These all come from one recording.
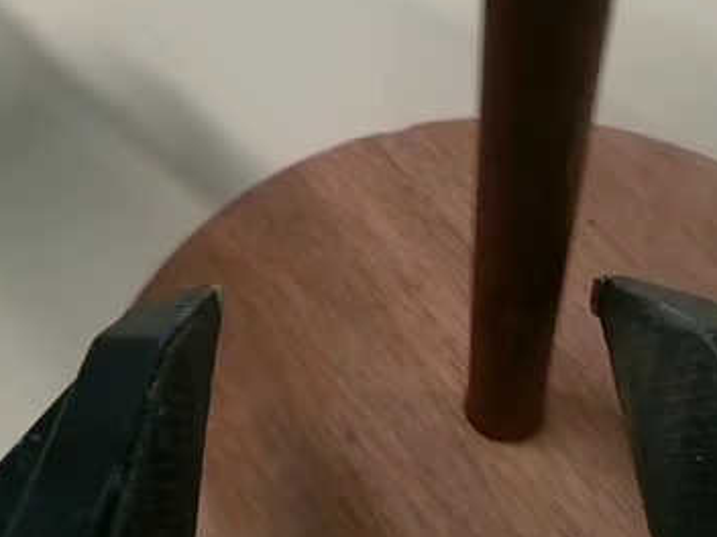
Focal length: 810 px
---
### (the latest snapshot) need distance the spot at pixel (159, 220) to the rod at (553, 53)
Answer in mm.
125

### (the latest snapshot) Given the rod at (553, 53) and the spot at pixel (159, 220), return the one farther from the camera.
spot at pixel (159, 220)

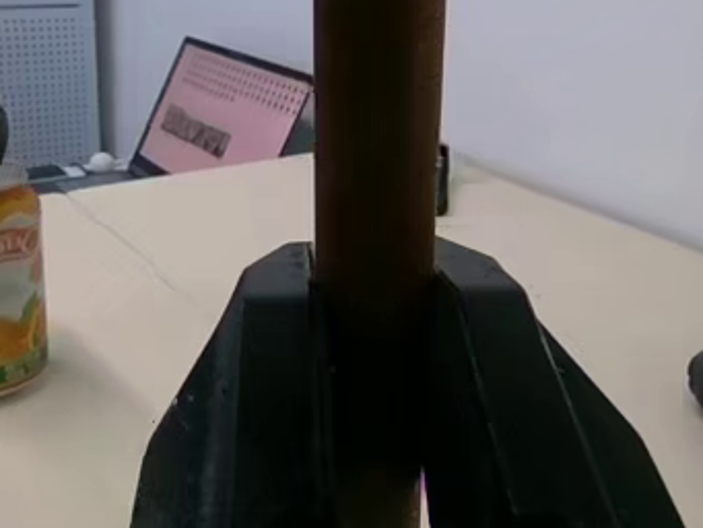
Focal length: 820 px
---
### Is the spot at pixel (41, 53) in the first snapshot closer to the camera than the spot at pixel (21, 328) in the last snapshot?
Yes

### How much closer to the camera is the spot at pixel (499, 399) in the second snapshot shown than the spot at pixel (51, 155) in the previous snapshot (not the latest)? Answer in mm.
134

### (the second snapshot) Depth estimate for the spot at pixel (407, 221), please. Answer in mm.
79

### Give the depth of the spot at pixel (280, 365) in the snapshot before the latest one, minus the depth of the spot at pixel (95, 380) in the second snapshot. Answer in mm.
-299

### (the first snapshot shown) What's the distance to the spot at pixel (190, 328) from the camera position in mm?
85

